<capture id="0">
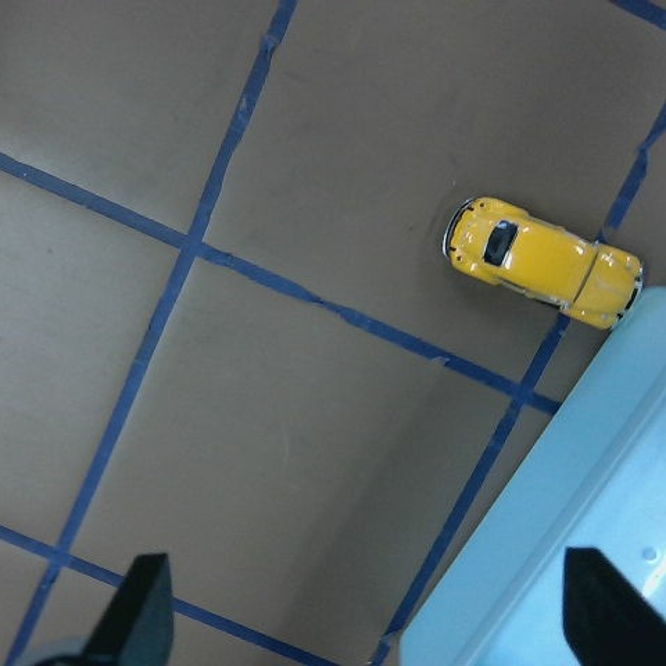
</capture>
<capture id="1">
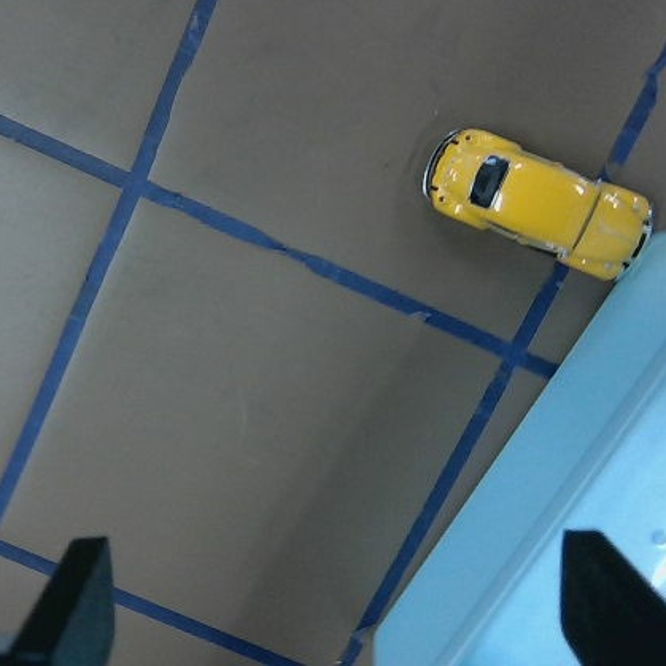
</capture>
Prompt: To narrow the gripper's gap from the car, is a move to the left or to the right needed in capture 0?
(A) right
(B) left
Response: A

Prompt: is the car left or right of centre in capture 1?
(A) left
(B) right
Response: B

